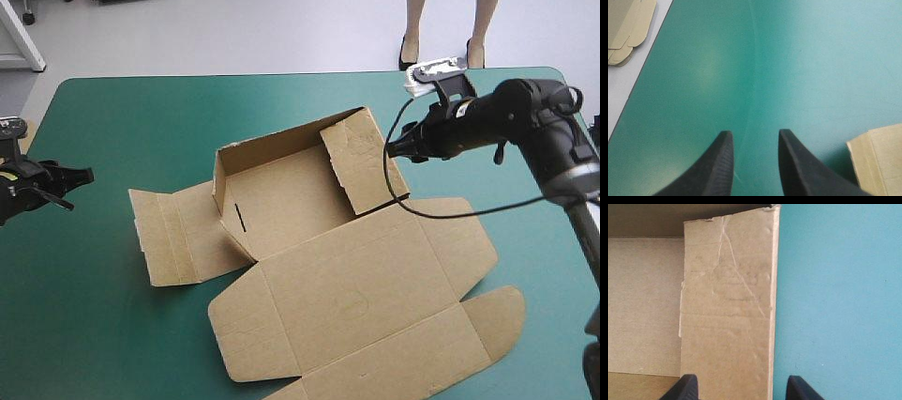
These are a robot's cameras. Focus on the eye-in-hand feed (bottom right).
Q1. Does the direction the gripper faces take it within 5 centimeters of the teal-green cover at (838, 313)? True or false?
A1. False

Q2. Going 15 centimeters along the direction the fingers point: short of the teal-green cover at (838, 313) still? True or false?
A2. True

